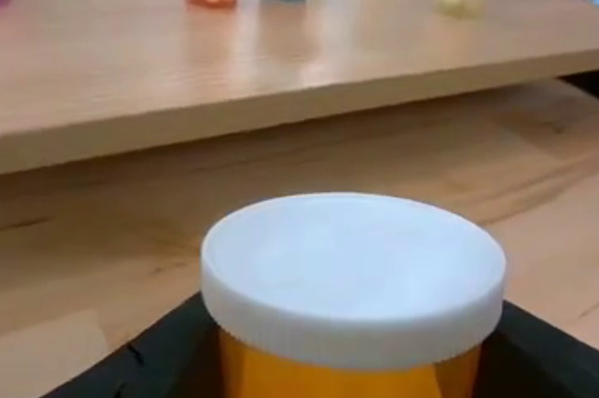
- Current distance from fingertips to the larger orange bottle at column 352, row 278?
- 0.037 m
